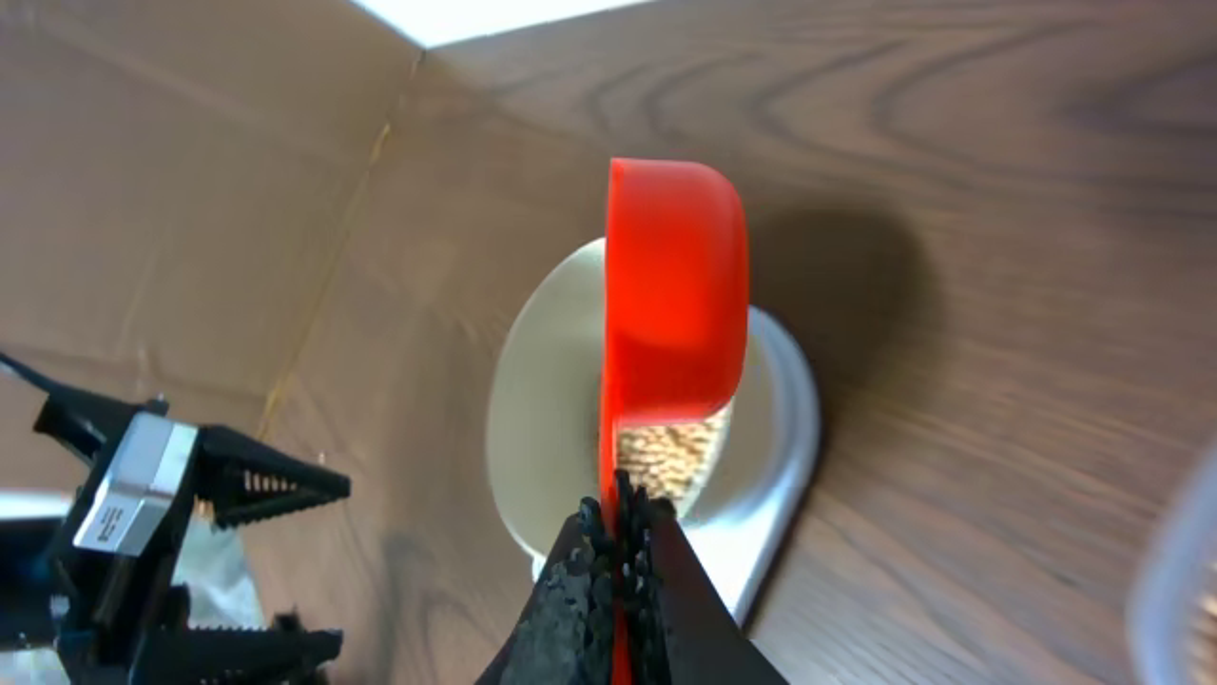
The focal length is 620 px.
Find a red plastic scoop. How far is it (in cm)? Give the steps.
Location: (677, 234)
Edges: (604, 334), (745, 338)
Apparent size = sqrt((745 - 604)^2 + (338 - 334)^2) = 141 px
True size: about 2.4 cm
Depth = focal length * true size / apparent size = 620 * 2.4 / 141 = 10.6 cm
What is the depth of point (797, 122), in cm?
39.0
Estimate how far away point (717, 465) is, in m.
0.246
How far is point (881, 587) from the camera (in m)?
0.278
